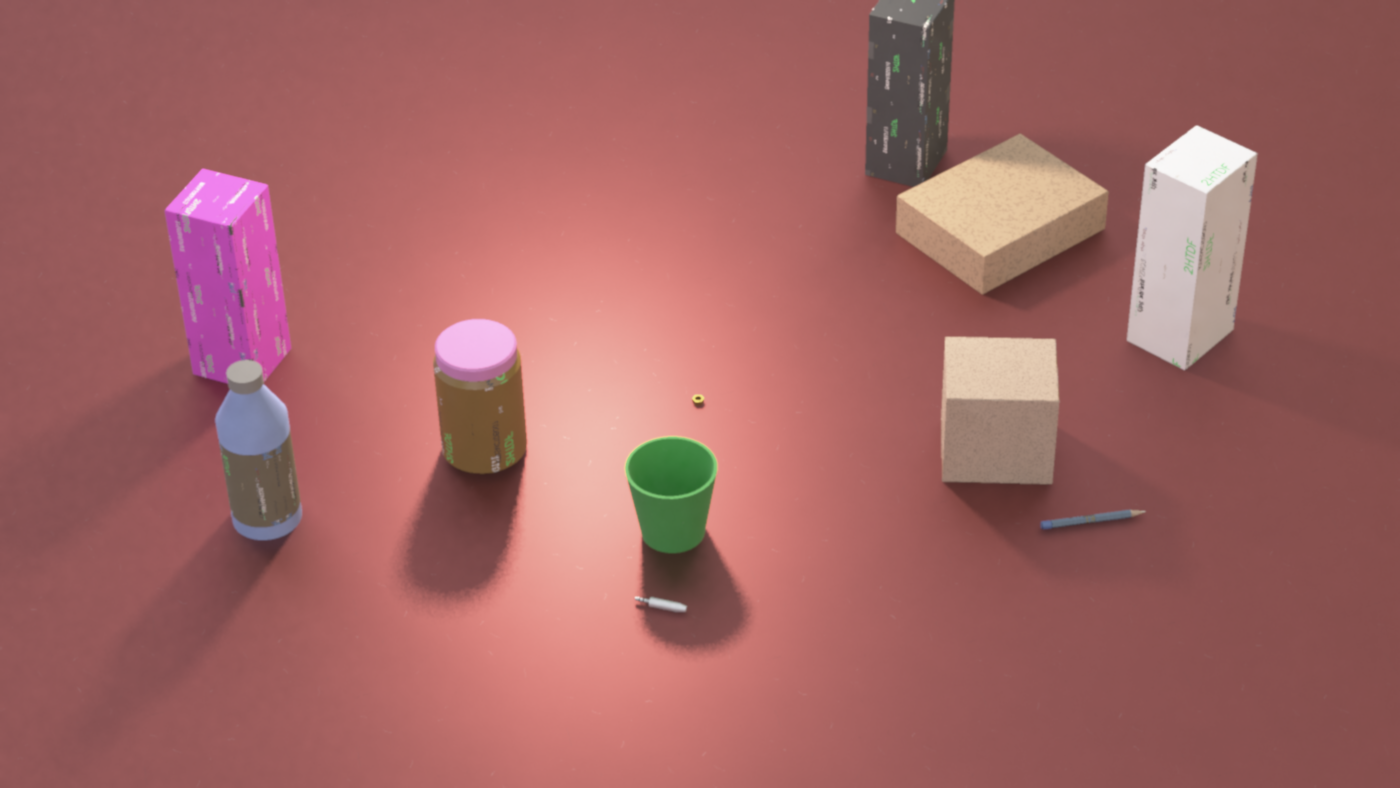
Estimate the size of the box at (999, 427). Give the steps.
True size ~ 12.8 cm
Endpoints: (998, 482), (1001, 338)
Size in pixels = sqrt((1001 - 998)**2 + (482 - 338)**2) = 144 px
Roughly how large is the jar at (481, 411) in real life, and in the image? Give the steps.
True size ~ 13.9 cm
Endpoints: (472, 320), (488, 472)
Size in pixels = sqrt((488 - 472)**2 + (472 - 320)**2) = 153 px
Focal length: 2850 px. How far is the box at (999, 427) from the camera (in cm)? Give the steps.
Distance = focal length * true size / size in pixels = 2850 * 12.8 / 144 = 253.3 cm
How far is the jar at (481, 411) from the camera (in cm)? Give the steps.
Distance = focal length * true size / size in pixels = 2850 * 13.9 / 153 = 258.9 cm
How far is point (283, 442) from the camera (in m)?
2.451
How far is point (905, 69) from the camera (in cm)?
279.3
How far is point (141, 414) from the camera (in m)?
2.635
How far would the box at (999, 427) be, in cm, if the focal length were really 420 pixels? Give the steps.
Distance = focal length * true size / size in pixels = 420 * 12.8 / 144 = 37.3 cm
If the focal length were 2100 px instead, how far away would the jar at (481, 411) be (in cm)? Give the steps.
Distance = focal length * true size / size in pixels = 2100 * 13.9 / 153 = 190.8 cm
